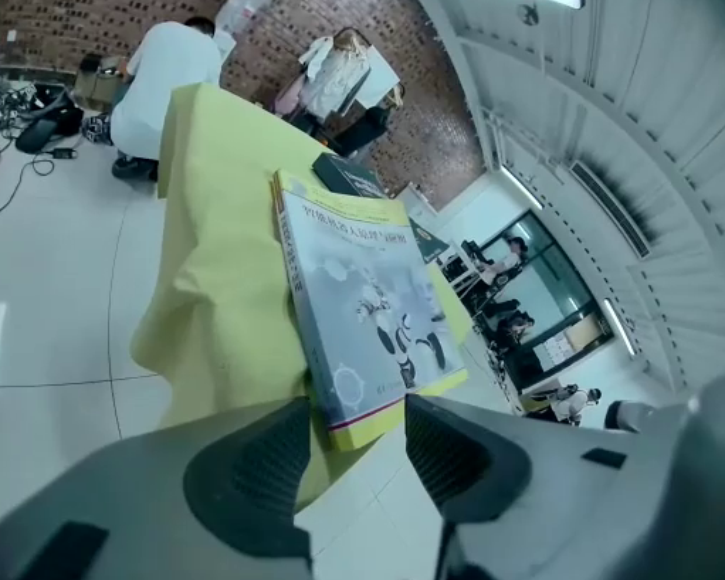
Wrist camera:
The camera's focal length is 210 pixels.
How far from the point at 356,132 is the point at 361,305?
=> about 7.1 feet
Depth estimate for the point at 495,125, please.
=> about 9.4 feet
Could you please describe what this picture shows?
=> A gripper with two black fingers is reaching toward a book with a robot on its cover, lying on a yellow-green cloth with other books behind it, in a room with several people and a brick-patterned wall.
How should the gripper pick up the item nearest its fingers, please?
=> Grip it firmly by its opposite sides.
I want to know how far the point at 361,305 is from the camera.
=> about 0.6 feet
